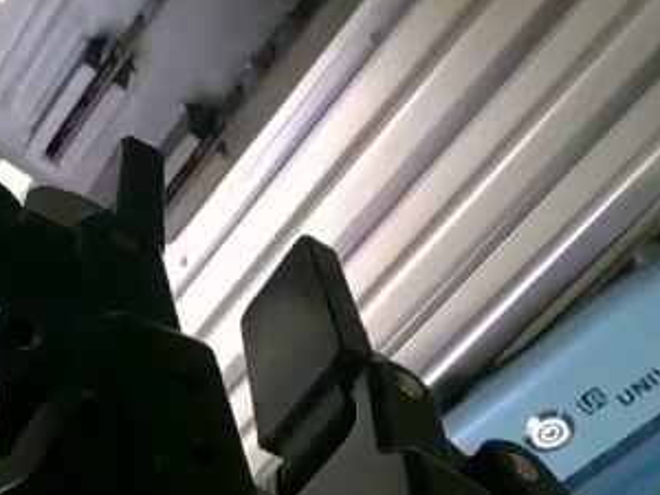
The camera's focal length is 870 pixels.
What's the distance to point <214, 69> from the camera position? Answer in a sentence.
=> Point <214, 69> has a depth from the camera of 26.0 centimeters.
What's the range from the camera to point <177, 372>? Answer in a sentence.
=> The distance between the lens and point <177, 372> is 8.9 centimeters.
What's the range from the camera to point <280, 388>? Answer in a sentence.
=> Looking through the camera, point <280, 388> is about 13.2 centimeters away.
whether point <511, 36> is farther from the viewer than point <397, 370>
Return a boolean.
=> True
For this photo, is point <207, 23> or point <346, 265> closer to the camera? Answer in a sentence.
=> Looking at point <207, 23> and point <346, 265>, what sits nearer the lens is point <207, 23>.
Taking depth into account, what's the distance between point <177, 372> and point <280, 388>? Answer in a sentence.
=> Taking depth into account, point <177, 372> and point <280, 388> are 4.5 centimeters apart.
